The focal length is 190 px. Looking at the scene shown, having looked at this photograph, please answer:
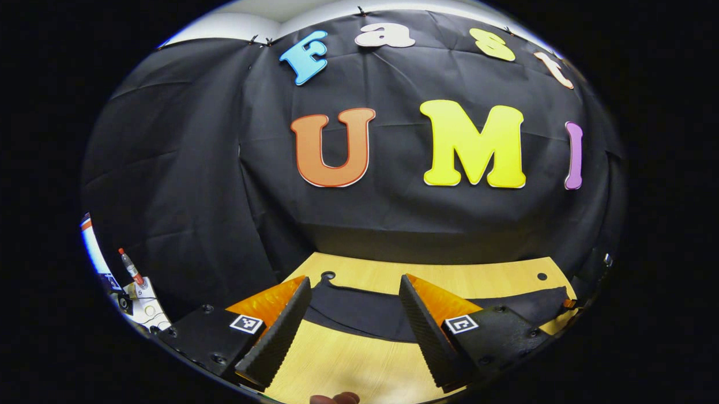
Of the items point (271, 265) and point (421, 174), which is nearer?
point (421, 174)

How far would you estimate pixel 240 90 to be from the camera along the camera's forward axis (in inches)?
22.04

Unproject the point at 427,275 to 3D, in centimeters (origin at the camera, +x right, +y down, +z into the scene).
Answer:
(22.7, 27.7, 54.1)

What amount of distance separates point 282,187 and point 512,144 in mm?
780

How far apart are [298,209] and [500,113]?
2.528 feet

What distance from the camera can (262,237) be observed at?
72.5 cm

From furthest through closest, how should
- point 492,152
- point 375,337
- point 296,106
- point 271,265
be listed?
point 271,265 → point 296,106 → point 492,152 → point 375,337

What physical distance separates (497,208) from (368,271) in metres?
0.49

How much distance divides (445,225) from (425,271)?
7.91 inches

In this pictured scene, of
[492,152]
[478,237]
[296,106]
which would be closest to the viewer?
[492,152]

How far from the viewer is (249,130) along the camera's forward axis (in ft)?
1.99

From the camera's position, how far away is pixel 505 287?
15.66 inches

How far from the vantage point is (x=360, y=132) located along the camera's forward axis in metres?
0.52

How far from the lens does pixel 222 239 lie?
0.59 metres

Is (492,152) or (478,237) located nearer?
(492,152)

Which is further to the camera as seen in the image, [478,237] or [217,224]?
[217,224]

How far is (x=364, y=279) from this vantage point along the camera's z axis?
22.89 inches

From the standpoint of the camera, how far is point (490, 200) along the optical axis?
0.43m

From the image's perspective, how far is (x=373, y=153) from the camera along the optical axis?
520 mm

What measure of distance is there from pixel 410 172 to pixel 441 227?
209 millimetres

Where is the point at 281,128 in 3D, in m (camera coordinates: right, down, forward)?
(-0.293, -0.317, 0.602)

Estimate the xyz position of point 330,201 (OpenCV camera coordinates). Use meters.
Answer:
(-0.098, -0.002, 0.607)

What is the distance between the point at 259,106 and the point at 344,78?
14.68 inches
